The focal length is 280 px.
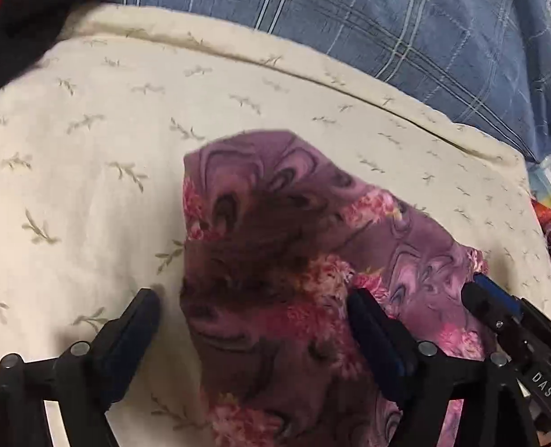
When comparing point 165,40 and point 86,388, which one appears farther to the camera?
point 165,40

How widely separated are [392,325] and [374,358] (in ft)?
0.045

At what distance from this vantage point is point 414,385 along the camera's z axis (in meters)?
0.065

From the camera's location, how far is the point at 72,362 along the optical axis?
59 mm

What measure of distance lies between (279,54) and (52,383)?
12.10 inches

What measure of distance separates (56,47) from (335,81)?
29.5cm

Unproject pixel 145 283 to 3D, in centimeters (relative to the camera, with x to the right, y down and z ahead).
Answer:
(-6.3, 3.0, 12.2)

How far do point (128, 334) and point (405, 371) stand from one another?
9.1 centimetres

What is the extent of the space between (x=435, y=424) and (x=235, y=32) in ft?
1.038

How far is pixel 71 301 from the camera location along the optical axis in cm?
10.3

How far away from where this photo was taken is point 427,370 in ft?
0.218

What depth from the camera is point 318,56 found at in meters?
0.264

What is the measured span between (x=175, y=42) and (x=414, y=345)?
29.9 centimetres

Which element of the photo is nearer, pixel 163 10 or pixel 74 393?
pixel 74 393

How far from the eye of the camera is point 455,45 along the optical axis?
0.828 feet

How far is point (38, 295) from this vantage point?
0.096 metres

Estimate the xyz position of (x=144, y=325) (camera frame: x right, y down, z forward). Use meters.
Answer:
(-0.051, 0.040, 0.094)

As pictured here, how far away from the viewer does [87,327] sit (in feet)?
0.331

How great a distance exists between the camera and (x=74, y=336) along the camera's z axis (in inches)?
3.79

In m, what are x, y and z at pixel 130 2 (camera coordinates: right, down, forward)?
(-0.159, -0.251, 0.205)
